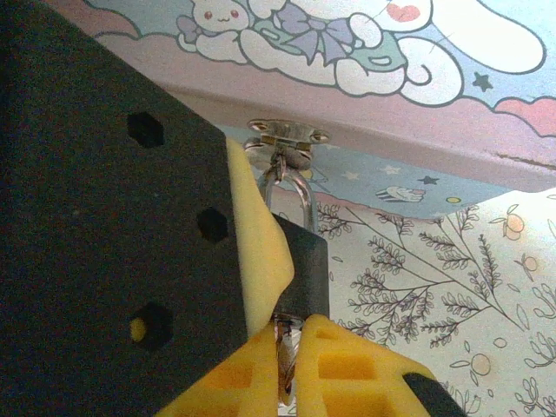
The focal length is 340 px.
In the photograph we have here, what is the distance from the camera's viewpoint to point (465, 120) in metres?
0.094

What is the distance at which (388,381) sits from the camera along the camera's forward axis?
61 mm

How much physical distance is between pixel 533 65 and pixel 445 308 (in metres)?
0.101

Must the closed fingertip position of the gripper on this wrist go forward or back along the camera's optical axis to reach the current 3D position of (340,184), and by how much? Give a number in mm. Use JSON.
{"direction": "forward", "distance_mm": 40}

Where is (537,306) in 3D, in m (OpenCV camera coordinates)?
(0.120, 0.046, 0.157)

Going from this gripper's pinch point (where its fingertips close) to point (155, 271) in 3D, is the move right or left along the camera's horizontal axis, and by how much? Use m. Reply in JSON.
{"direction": "left", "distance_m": 0.016}

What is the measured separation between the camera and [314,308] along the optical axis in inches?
3.64

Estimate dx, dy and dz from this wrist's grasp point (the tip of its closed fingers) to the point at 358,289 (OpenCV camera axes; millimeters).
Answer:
(33, 0, 55)

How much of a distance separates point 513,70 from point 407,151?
0.139ft

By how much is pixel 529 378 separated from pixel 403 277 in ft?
0.232

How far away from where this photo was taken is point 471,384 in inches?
5.70

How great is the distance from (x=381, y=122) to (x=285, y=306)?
0.055m

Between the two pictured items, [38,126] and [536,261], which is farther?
[536,261]

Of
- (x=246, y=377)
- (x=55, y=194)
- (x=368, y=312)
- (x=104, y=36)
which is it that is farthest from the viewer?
(x=368, y=312)

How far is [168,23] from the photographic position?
0.094 meters

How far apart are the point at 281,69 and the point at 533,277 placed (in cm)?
15.5

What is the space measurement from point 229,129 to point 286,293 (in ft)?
0.168

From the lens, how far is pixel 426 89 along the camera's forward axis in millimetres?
96

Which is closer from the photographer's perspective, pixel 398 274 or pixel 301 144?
pixel 301 144

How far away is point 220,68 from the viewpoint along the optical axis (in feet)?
0.307

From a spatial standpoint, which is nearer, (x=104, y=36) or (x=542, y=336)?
(x=104, y=36)

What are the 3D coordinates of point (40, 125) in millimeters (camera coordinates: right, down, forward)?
(-25, -9, 35)

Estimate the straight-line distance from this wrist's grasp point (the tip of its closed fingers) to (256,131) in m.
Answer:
0.060

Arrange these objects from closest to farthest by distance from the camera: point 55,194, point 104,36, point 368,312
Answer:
point 55,194 → point 104,36 → point 368,312

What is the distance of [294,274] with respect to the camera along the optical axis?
0.296 feet

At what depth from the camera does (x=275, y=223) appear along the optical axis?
0.241 ft

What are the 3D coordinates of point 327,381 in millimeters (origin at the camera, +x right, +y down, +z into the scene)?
(9, 31, 61)
